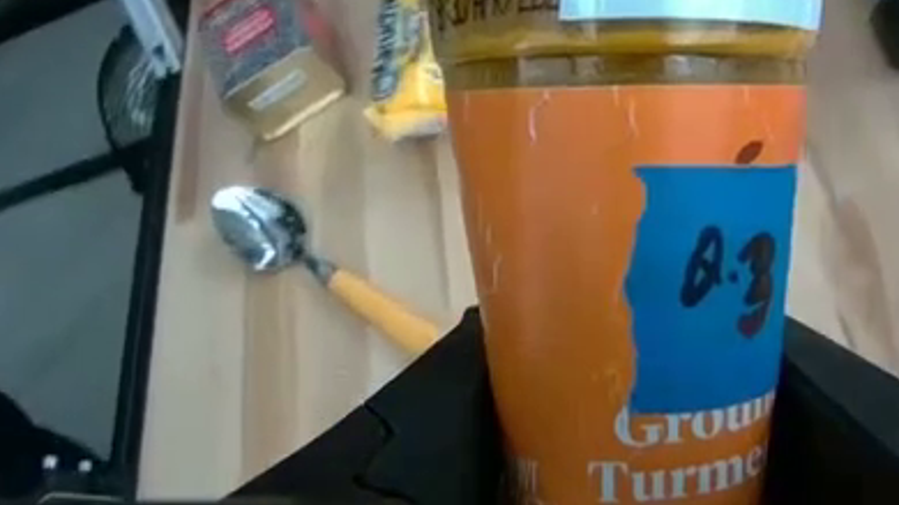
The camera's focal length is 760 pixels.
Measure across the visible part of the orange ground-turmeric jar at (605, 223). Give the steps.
Real span ≈ 3.4 cm
Edges: (466, 223), (791, 223)
Span in pixels = 791 − 466 = 325 px
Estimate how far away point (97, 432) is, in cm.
41.2
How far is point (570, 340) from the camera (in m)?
0.075
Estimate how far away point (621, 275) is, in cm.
7.2
